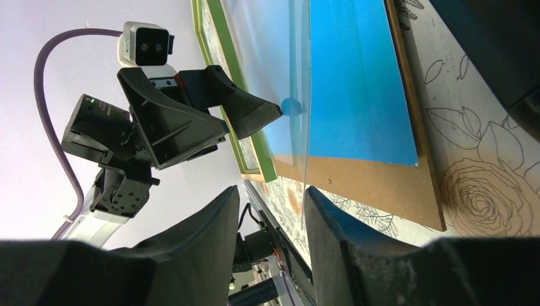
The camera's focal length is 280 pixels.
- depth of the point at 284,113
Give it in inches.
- approximately 11.6 inches
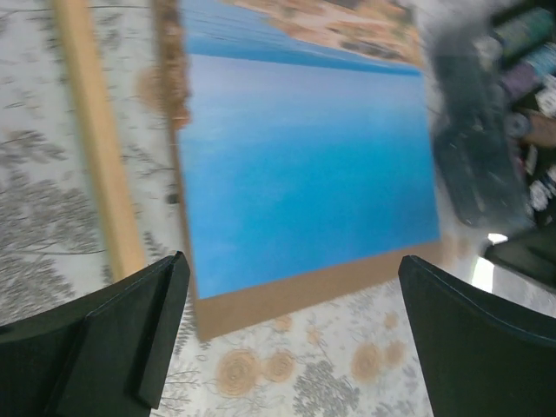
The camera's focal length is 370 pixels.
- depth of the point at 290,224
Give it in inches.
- approximately 13.5 inches
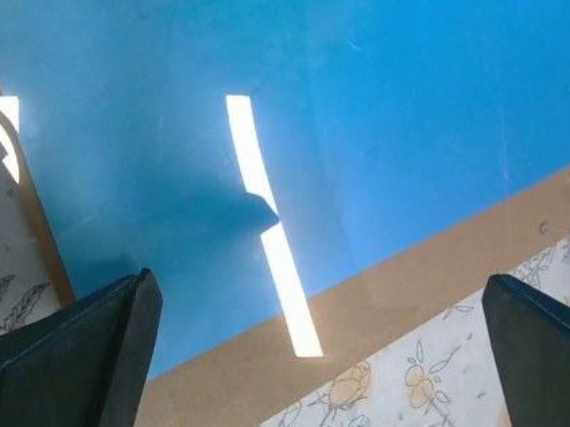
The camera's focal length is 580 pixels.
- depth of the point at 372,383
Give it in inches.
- approximately 8.3 inches
